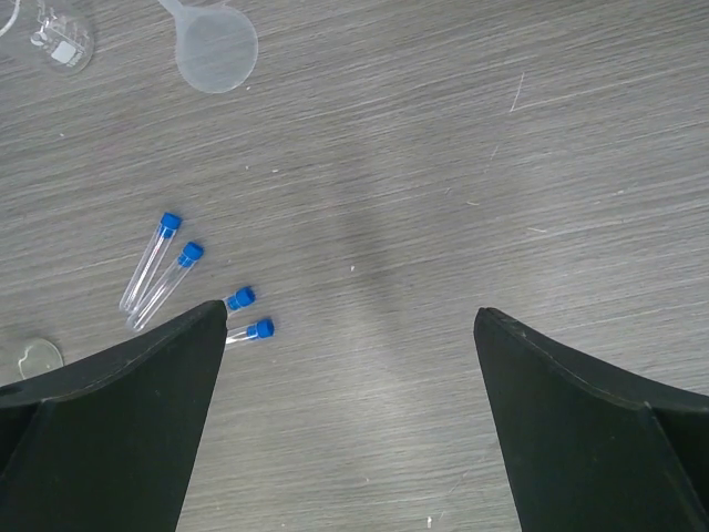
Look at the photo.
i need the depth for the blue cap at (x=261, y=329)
Approximately 313 millimeters
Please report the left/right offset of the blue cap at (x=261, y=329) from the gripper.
Left: 66 millimeters
